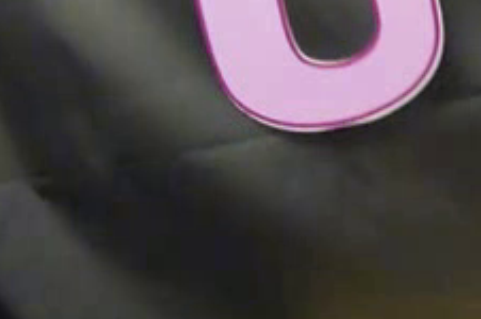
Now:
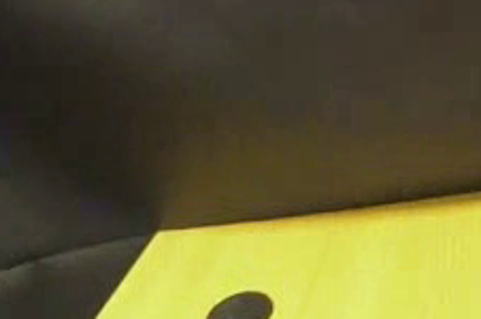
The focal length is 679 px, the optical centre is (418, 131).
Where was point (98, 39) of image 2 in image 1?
[282, 223]
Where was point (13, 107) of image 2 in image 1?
[203, 268]
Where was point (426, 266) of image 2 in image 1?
out of view
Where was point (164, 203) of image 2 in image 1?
out of view
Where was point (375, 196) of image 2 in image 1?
out of view
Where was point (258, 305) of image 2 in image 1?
out of view
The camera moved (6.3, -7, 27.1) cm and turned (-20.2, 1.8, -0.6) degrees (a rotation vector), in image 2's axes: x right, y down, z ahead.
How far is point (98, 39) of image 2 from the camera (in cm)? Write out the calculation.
Same point in image 1: (282, 223)
Lens distortion: too large to triangulate
Depth ~ 47.2 cm
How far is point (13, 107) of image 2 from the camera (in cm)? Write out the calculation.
Same point in image 1: (203, 268)
Lens distortion: too large to triangulate
Depth ~ 51.3 cm
